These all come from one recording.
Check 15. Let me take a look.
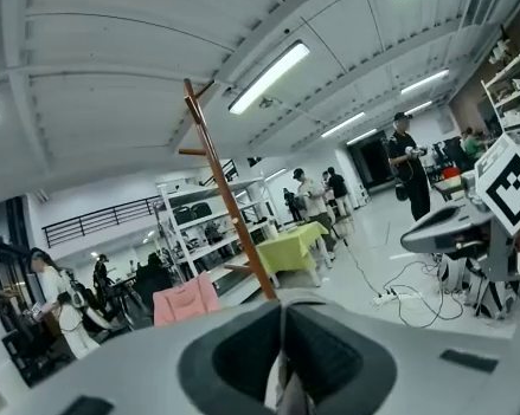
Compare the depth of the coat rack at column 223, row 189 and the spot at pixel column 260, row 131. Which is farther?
The spot at pixel column 260, row 131.
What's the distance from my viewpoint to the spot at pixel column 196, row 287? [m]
~1.69 meters.
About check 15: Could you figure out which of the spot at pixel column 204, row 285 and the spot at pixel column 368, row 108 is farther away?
The spot at pixel column 368, row 108.
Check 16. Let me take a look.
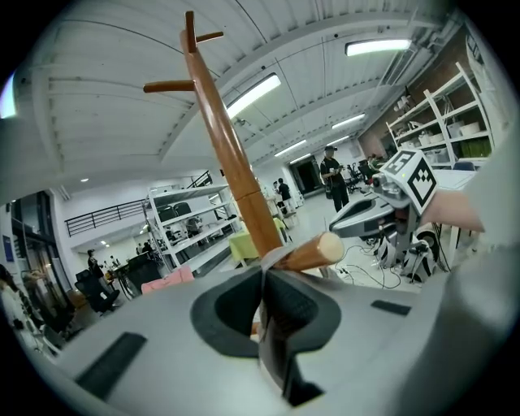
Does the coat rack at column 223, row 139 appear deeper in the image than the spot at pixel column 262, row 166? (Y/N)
N.
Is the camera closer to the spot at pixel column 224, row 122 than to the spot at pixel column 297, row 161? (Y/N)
Y.
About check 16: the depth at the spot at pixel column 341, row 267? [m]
~1.28 meters.
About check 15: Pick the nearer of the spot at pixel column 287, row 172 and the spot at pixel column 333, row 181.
The spot at pixel column 333, row 181.
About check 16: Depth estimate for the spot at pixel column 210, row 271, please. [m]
~2.37 meters.
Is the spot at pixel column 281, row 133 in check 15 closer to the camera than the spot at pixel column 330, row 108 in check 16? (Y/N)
N.
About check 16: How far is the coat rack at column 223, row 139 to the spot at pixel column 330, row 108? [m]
~4.09 meters.
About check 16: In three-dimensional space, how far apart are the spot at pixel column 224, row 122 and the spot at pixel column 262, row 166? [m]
~4.88 meters.
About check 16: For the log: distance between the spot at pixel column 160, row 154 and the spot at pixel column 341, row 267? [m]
~3.52 meters.
